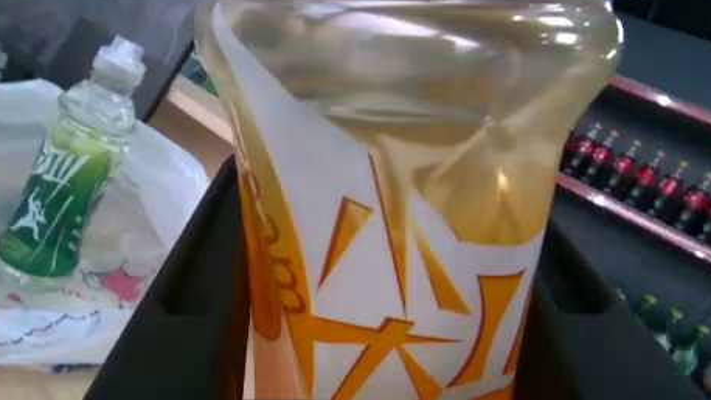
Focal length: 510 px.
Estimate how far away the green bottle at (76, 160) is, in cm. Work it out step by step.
Actual span ≈ 23.0 cm
Endpoints: (23, 284), (128, 41)
Span in pixels = √((128 − 23)² + (284 − 41)²) = 265 px
Distance = focal length × actual span ÷ span in pixels = 510 × 23.0 ÷ 265 = 44.3 cm
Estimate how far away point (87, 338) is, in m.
0.365
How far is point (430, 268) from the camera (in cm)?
7.6
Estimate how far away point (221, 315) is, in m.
0.079
